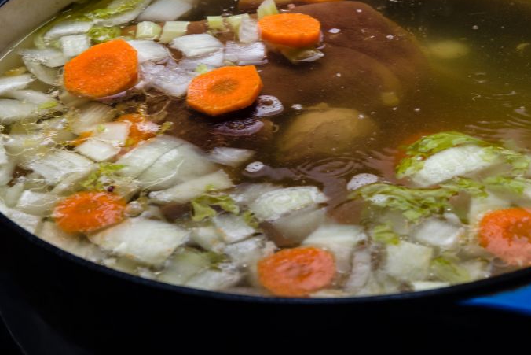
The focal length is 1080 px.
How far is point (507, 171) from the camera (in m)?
0.436
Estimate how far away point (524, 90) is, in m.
0.490
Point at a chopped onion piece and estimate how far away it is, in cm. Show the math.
Position in the image: (141, 240)
Edges: (89, 238), (184, 241)
Size in pixels = sqrt((184 - 89)^2 + (241 - 238)^2) = 95 px
Real size ≈ 3.6 cm
Depth = focal length * real size / size in pixels = 1080 * 3.6 / 95 = 40.9 cm
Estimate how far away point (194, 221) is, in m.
0.411
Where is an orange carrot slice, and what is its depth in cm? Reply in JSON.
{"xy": [521, 235], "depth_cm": 39.7}
